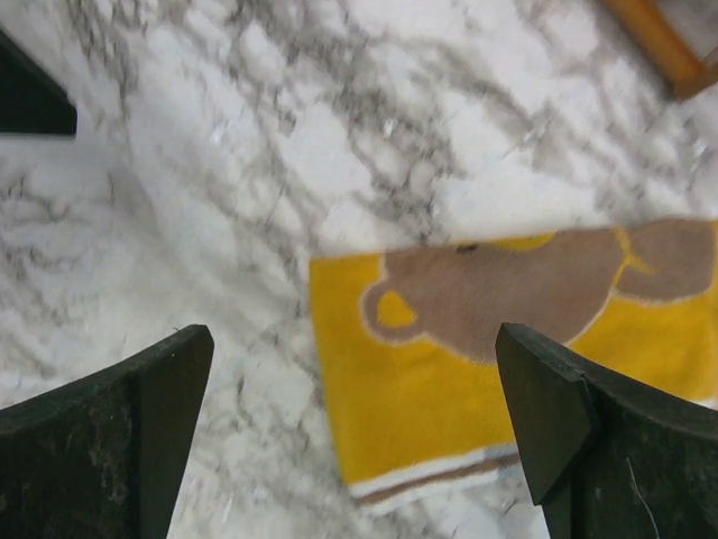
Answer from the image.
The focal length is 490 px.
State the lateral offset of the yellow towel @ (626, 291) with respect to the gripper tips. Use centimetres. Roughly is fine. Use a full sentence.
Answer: To line the gripper up with the yellow towel @ (626, 291), it needs to move 15 cm to the right.
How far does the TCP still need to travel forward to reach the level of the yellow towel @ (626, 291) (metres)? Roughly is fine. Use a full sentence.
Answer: The yellow towel @ (626, 291) lies ahead of the gripper tips, along the gripper axis, by 0.09 m.
